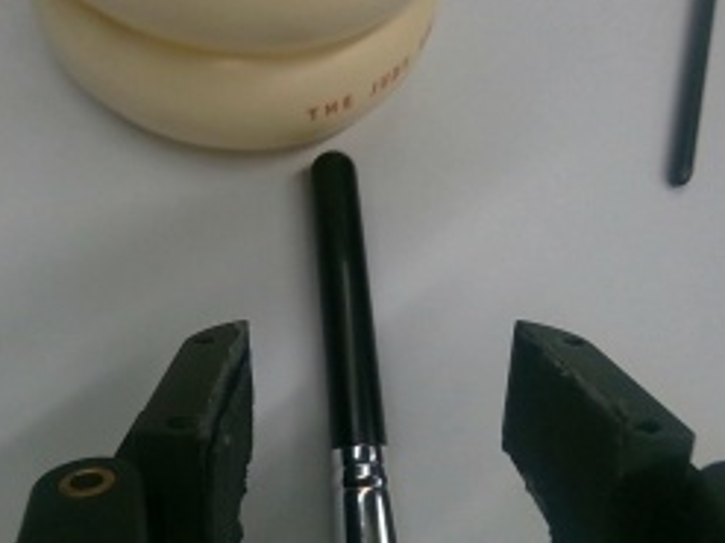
### How far into the scene is the glossy black round-ended rod located at (359, 427), counting from the camera?
138 millimetres.

### What's the minimum gripper opening that fits around the glossy black round-ended rod located at (359, 427)?
11 millimetres.

